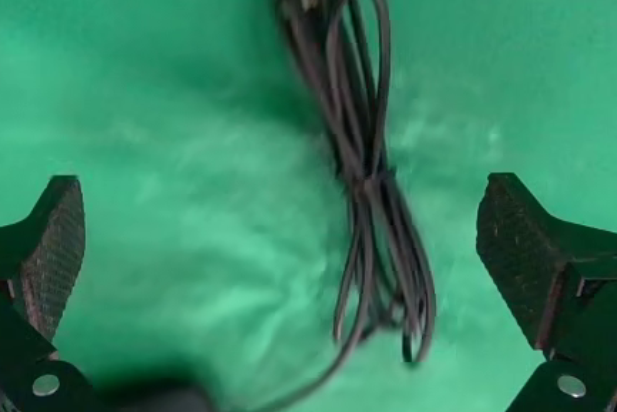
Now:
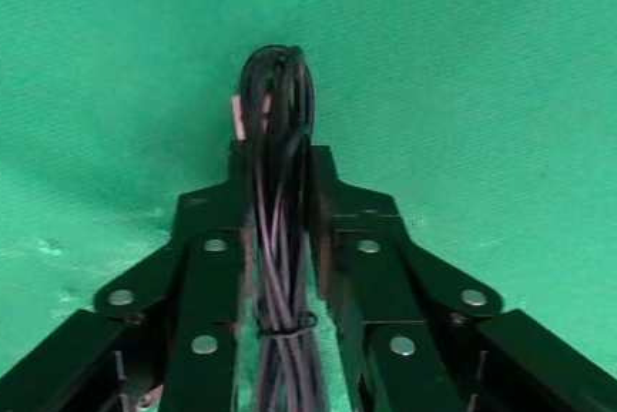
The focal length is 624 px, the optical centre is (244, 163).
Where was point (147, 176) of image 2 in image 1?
[221, 59]
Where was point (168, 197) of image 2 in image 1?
[241, 80]
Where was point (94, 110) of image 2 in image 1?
out of view
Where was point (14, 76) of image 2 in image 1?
out of view
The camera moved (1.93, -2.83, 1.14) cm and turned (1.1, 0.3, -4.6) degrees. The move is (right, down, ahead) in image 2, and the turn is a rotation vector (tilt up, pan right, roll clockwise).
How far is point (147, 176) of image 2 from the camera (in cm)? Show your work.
In image 1: (221, 59)
Lens distortion: small
Without the rotation = (221, 59) rotated by (-1.1, -0.3, 4.6) degrees = (226, 70)
Parallax in y = 70 - 176 = -106 px
Pixels from centre = 70 - 163 = -93 px
Depth = (focal length · move down - pixels from centre · move ahead) / parallax = (624 · (-2.83) - (-93) · 1.14) / (-106) = (-1765.92 - (-106.02)) / (-106) = -1659.9 / (-106) = 15.7 cm
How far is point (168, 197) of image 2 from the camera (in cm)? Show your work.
In image 1: (241, 80)
Lens distortion: small
Without the rotation = (241, 80) rotated by (-1.1, -0.3, 4.6) degrees = (244, 92)
Parallax in y = 92 - 197 = -105 px
Pixels from centre = 92 - 163 = -71 px
Depth = (focal length · move down - pixels from centre · move ahead) / parallax = (624 · (-2.83) - (-71) · 1.14) / (-105) = (-1765.92 - (-80.94)) / (-105) = -1684.98 / (-105) = 16.0 cm
